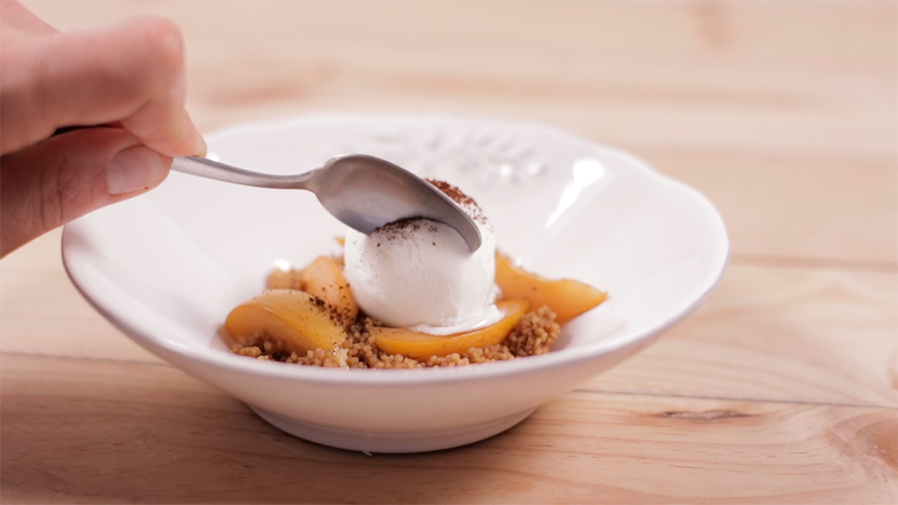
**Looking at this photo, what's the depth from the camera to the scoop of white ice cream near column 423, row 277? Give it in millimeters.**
Looks like 422 millimeters.

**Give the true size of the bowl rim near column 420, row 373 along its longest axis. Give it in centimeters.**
I make the bowl rim near column 420, row 373 about 16.3 centimeters.

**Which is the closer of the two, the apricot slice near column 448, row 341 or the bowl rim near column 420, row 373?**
The bowl rim, I think.

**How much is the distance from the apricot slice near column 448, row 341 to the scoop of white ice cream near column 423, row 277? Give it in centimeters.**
About 2.8 centimeters apart.

